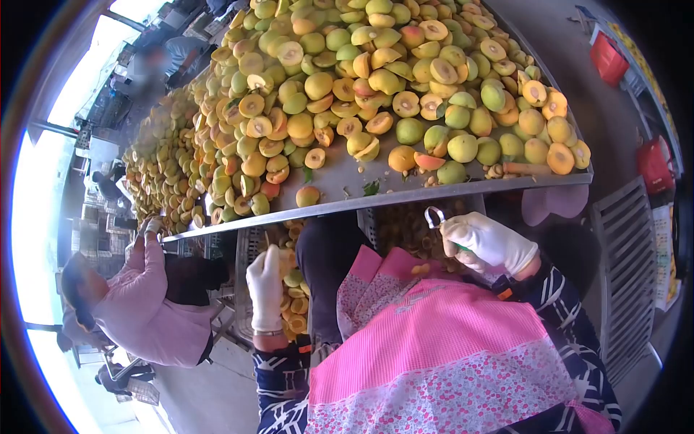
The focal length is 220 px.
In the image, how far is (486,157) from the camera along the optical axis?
38.2 centimetres

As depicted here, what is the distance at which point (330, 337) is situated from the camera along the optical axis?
0.459m

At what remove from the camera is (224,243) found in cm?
97.5

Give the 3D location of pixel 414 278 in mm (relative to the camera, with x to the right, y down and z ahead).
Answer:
(138, 108, 471)

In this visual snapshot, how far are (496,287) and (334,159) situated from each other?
1.496ft

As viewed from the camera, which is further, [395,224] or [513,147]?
[395,224]

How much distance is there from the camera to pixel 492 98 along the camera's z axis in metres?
0.322

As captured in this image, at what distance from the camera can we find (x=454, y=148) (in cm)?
37.4

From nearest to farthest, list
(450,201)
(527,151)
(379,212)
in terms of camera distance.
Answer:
(527,151)
(450,201)
(379,212)

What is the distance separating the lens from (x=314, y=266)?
466mm

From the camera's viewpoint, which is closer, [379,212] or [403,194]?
[403,194]

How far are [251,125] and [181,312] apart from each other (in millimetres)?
753

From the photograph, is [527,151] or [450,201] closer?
[527,151]

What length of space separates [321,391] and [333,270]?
0.267 meters

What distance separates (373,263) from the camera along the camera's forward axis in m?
0.479

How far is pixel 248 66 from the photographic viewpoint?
39.3 cm

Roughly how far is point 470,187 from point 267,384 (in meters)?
0.516

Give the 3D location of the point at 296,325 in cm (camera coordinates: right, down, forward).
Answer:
(-19.7, 33.8, 71.8)

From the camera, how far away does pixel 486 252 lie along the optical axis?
10.15 inches

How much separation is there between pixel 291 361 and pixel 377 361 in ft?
0.727

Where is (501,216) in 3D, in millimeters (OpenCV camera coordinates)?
(548, -48, 682)

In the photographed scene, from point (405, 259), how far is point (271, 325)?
333mm

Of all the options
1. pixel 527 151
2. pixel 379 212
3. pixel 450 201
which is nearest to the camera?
pixel 527 151
